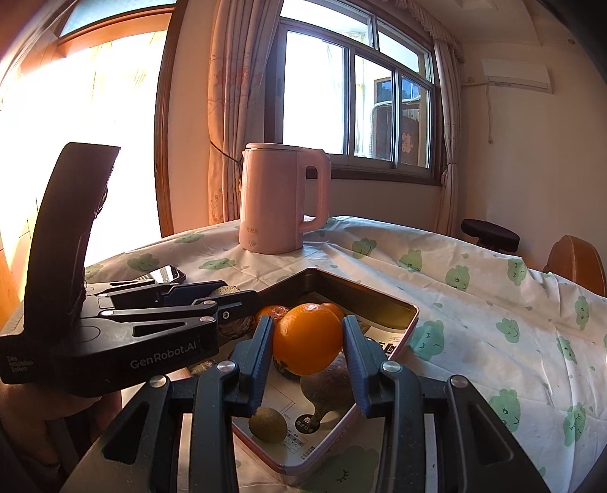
Q: What depth would a depth sensor at the camera report for the spot at <383, 364>? Tell me briefly.
A: Somewhere near 77 millimeters.
Q: Along the viewing direction, how far away is the spot at <380, 69>? Answer in a sentence.
A: It's roughly 1324 millimeters from the lens.
Q: What's the z-distance of the spot at <302, 302> from the camera? Tell me briefly.
A: Somewhere near 298 millimeters.
